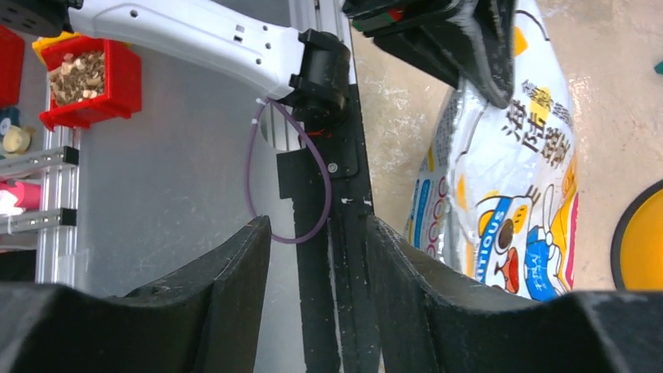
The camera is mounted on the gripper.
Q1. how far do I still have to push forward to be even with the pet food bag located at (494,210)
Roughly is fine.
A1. roughly 2 in

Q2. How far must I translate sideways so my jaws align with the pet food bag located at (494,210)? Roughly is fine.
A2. 4 in right

